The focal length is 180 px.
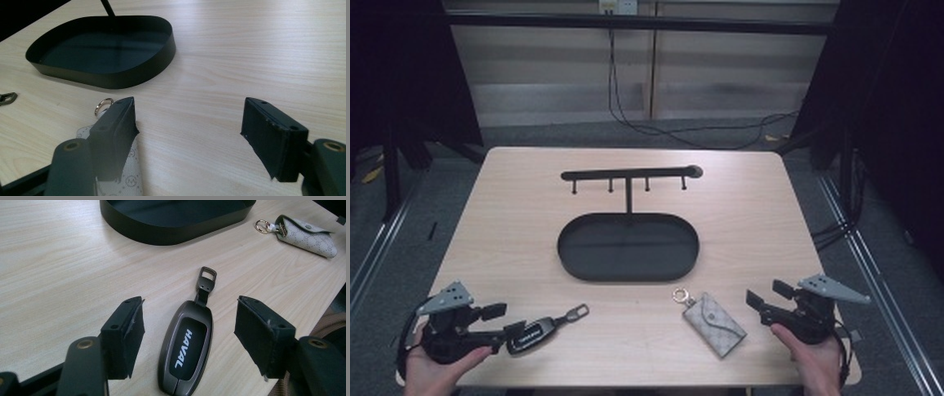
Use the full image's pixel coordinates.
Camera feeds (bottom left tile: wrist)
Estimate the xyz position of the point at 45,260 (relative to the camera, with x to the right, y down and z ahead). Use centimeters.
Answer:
(-13.2, -3.9, 18.2)

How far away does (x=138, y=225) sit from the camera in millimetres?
210

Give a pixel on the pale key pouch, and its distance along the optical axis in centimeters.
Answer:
(308, 234), 31.0 centimeters

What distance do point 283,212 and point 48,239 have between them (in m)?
0.453

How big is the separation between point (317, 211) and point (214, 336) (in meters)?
0.496

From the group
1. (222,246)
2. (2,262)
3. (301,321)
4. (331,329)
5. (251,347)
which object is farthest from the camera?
(331,329)

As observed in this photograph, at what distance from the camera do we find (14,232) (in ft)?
0.625

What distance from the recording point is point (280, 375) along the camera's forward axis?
7.5cm

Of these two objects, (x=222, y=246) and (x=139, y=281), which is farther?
(x=222, y=246)

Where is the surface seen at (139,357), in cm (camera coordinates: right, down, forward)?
(-2.9, 5.2, 15.3)

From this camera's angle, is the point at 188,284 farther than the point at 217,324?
Yes

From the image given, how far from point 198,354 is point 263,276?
0.554 ft

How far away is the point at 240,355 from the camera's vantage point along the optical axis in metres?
0.177

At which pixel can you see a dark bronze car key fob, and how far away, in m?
[186, 353], 0.151 m

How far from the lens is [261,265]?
0.267 metres

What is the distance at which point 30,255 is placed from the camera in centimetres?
18.1

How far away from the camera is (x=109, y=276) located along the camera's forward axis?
19.1cm

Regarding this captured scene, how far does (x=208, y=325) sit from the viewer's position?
0.543ft

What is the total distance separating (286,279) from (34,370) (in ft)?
1.029
